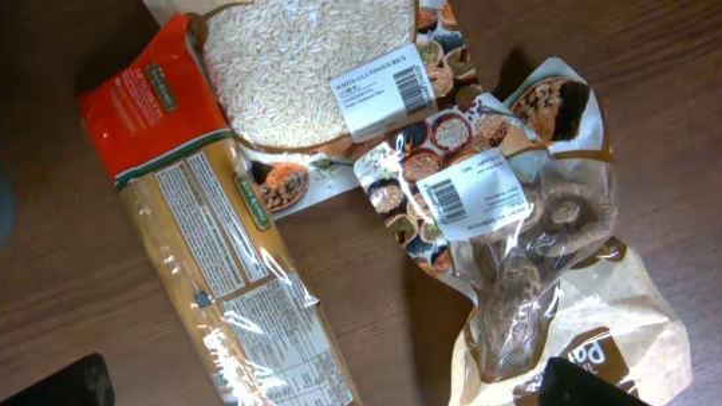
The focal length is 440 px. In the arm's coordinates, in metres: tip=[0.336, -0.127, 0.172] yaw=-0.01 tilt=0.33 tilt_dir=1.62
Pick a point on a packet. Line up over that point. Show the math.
Packet: at (243, 300)
Where the gripper would land: (333, 244)
Error right in the image: about -0.049 m
Error up in the image: about -0.024 m
Image right, in the arm's axes = (cos(yaw), sin(yaw)) = (cos(-0.01), sin(-0.01)) = (1.000, -0.010)
Image up, in the arm's axes = (-sin(yaw), cos(yaw)) = (0.010, 1.000)
Move = error right * image right + error up * image up = -0.049 * (1.000, -0.010) + (-0.024) * (0.010, 1.000) = (-0.049, -0.024) m
Target = tip + move = (0.336, -0.127) + (-0.049, -0.024) = (0.287, -0.151) m
Distance to move = sqrt((-0.049)^2 + (-0.024)^2) = 0.055 m
Lined up before the move (within 0.02 m)? 0.055 >= 0.02, so no
